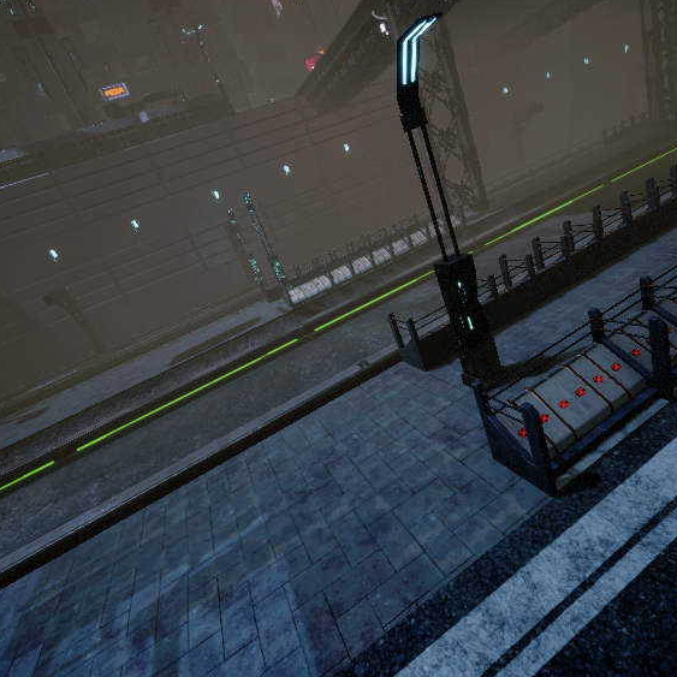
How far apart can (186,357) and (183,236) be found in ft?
50.2

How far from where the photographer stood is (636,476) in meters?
4.43

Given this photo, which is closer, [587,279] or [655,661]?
[655,661]

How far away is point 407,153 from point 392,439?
3374 centimetres

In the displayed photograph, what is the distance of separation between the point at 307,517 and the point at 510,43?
146 feet

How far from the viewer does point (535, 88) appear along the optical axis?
125ft

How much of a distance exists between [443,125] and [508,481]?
38.1 m

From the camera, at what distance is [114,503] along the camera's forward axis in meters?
9.18

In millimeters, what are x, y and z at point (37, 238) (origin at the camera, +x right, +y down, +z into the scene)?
(-19965, -6655, 26282)

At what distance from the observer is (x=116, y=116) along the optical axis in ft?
96.2

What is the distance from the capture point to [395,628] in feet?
13.2

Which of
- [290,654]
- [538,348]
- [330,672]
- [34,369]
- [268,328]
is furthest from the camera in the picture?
[34,369]

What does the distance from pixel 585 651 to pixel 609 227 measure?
568 inches

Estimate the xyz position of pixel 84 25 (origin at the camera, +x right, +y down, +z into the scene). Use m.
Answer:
(-21.82, -26.97, 33.57)

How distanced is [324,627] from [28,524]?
11.4 m

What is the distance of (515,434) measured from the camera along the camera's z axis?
502cm

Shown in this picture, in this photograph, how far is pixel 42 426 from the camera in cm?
1617

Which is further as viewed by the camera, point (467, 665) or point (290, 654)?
point (290, 654)

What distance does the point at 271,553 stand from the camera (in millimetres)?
5538

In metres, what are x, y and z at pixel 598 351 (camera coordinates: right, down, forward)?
(3.91, 0.20, 5.64)

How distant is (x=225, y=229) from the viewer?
30.2m

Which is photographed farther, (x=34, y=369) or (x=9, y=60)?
(x=9, y=60)

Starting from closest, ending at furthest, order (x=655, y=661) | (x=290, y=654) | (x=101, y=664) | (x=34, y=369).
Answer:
1. (x=655, y=661)
2. (x=290, y=654)
3. (x=101, y=664)
4. (x=34, y=369)
